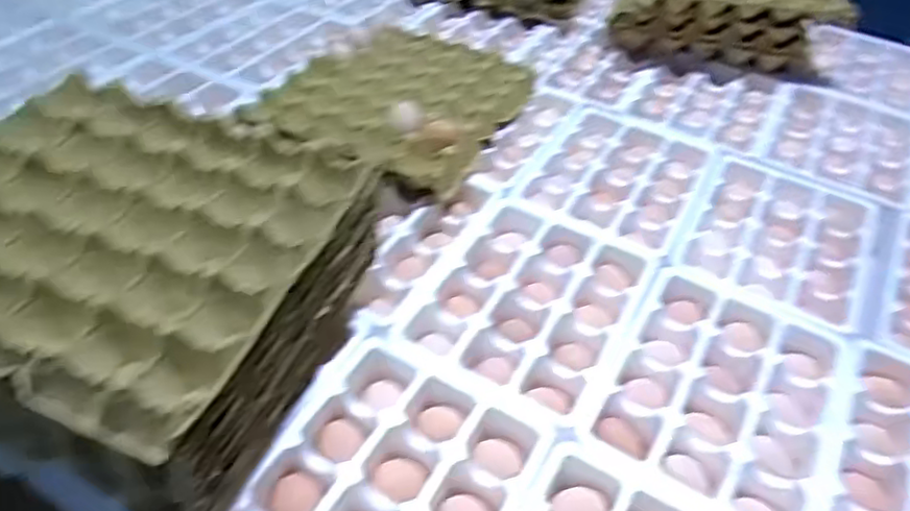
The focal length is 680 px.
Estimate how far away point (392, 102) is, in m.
0.837
